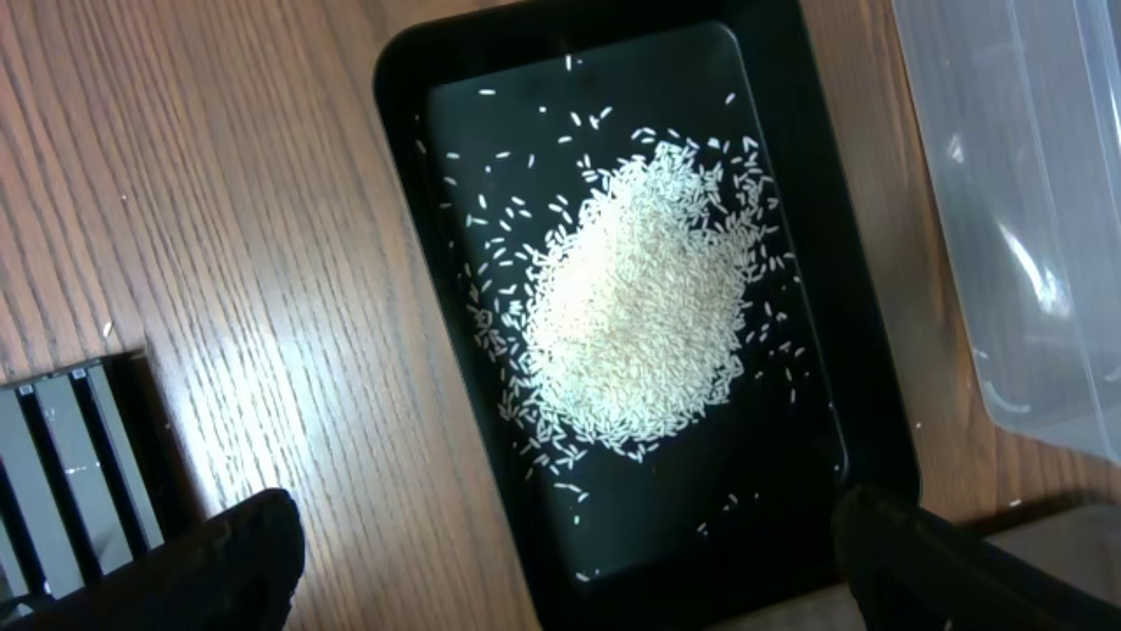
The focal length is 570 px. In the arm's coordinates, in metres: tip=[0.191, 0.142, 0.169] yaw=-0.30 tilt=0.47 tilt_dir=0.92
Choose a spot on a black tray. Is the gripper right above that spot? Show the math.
Black tray: pixel (668, 53)
Spot straight below the gripper: (498, 381)
Gap right in the image ≈ 0.081 m
Gap up in the image ≈ 0.159 m
Image right, in the arm's axes = (cos(yaw), sin(yaw)) = (cos(-0.30), sin(-0.30)) = (0.955, -0.296)
Image up, in the arm's axes = (-sin(yaw), cos(yaw)) = (0.296, 0.955)
Move = gap right × image right + gap up × image up = 0.081 × (0.955, -0.296) + 0.159 × (0.296, 0.955) = (0.124, 0.128) m
Goal = tip + move = (0.191, 0.142) + (0.124, 0.128) = (0.315, 0.270) m
Distance to move = √(0.124² + 0.128²) = 0.178 m
Lined up (within 0.02 m)? 0.178 ≥ 0.02, so no
